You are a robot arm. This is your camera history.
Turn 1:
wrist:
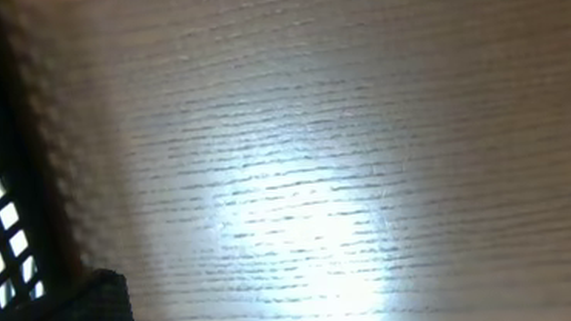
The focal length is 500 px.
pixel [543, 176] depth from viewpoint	0.195 m
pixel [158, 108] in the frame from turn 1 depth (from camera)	0.212 m
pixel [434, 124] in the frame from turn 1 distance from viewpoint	0.194 m
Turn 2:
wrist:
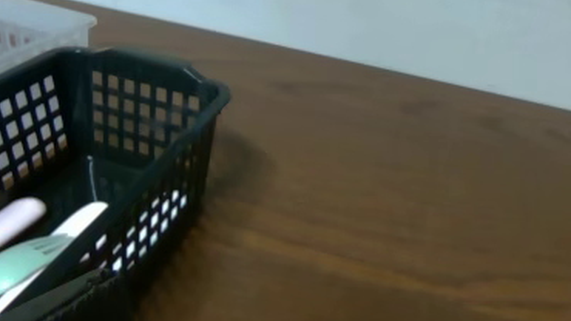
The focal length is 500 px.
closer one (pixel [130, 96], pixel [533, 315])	Pixel [533, 315]
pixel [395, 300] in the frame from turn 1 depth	0.230 m
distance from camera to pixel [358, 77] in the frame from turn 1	0.192 m
